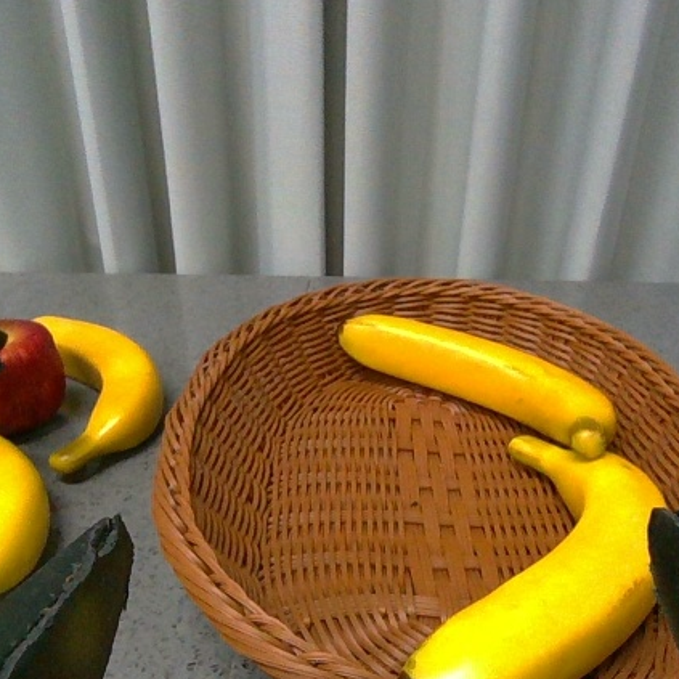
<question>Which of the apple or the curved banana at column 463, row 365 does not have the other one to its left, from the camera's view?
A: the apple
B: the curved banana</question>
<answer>A</answer>
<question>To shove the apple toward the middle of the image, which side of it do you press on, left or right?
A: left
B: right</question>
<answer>A</answer>
